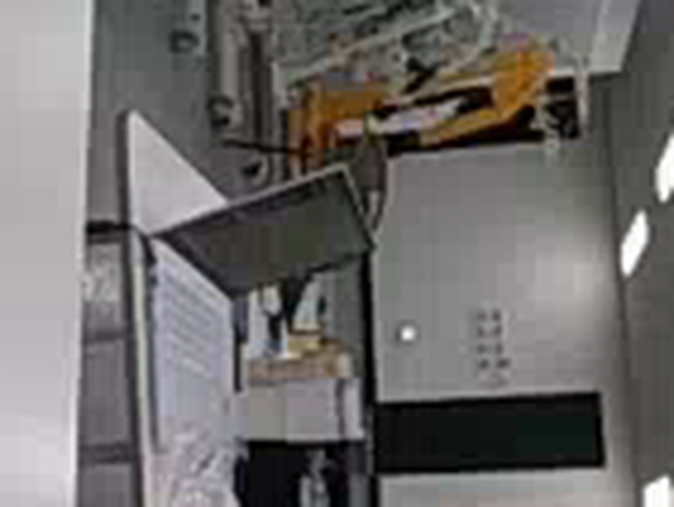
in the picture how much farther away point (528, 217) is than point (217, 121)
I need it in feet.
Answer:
17.0 feet
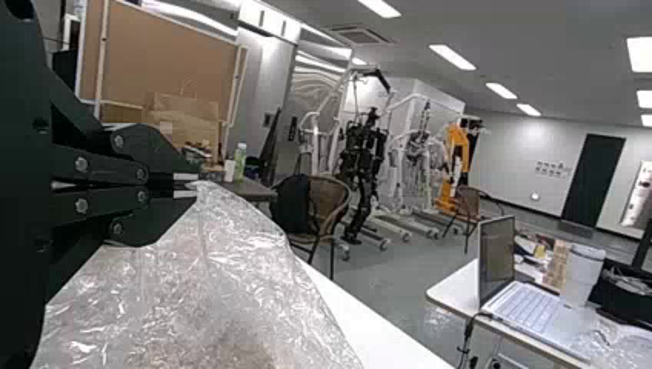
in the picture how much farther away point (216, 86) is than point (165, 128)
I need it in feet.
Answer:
6.3 feet
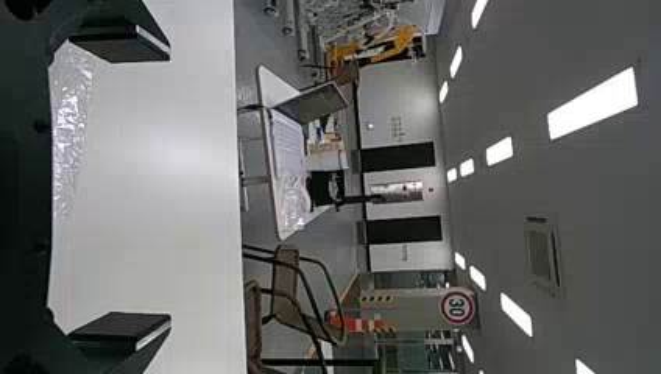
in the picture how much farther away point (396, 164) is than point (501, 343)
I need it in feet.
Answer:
10.8 feet
